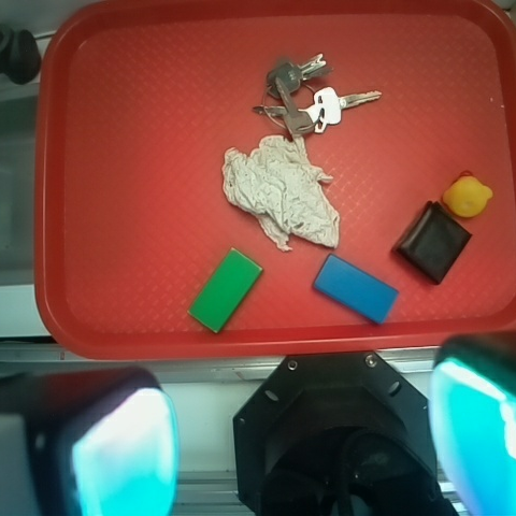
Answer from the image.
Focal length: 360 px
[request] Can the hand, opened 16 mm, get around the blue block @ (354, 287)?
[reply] no
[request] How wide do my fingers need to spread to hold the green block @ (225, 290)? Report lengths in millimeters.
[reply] 30
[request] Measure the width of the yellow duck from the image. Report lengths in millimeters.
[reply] 32
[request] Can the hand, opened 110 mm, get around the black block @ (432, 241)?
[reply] yes
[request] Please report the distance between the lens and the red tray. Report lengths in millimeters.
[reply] 281
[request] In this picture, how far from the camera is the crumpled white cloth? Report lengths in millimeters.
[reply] 273
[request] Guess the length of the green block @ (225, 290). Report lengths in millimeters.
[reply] 62
